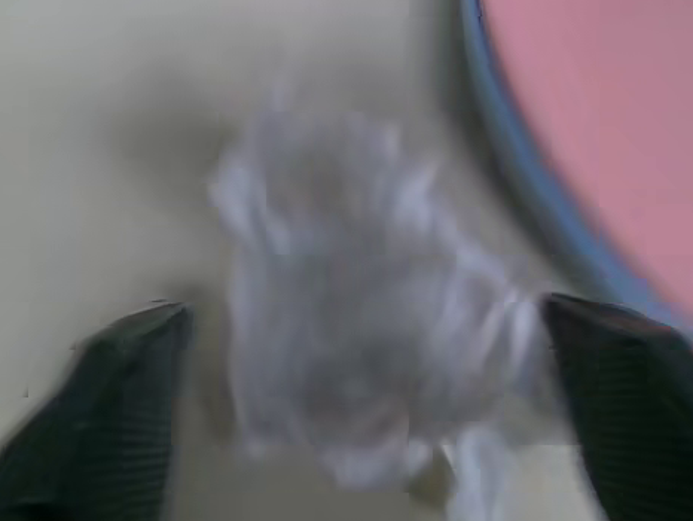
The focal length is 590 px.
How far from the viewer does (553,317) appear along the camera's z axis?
0.330 ft

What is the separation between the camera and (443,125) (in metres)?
0.147

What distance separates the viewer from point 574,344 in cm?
9.3

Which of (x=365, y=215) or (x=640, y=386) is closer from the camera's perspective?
(x=640, y=386)

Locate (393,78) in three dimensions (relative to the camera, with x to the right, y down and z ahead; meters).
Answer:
(0.012, -0.046, 0.151)

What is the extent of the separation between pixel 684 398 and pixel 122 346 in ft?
0.223

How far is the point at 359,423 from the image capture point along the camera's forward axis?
93 mm

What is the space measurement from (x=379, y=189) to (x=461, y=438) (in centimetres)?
4.4

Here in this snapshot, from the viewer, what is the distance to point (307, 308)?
0.098 meters

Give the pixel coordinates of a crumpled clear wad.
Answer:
(357, 353)

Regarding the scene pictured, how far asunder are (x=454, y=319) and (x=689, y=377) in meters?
0.036

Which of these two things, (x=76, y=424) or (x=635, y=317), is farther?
(x=635, y=317)

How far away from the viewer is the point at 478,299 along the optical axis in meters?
0.100

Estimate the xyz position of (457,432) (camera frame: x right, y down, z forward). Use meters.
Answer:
(0.018, 0.028, 0.096)

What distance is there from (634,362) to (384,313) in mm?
37

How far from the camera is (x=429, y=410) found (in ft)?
0.312

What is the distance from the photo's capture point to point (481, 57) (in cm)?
12.9
